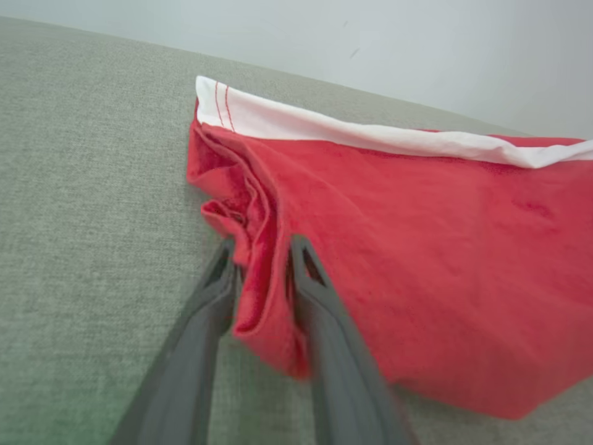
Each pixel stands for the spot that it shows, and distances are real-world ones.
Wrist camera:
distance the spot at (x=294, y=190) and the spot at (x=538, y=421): 0.137 m
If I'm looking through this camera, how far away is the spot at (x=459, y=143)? 0.186 m
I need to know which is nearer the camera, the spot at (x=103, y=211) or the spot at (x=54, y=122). the spot at (x=103, y=211)
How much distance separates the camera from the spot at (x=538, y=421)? 0.131 m
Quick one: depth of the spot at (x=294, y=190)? 0.130 m
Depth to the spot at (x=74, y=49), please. 0.191 m
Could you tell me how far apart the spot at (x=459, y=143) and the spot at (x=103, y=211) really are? 0.192 m
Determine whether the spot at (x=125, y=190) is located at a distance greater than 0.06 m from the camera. yes
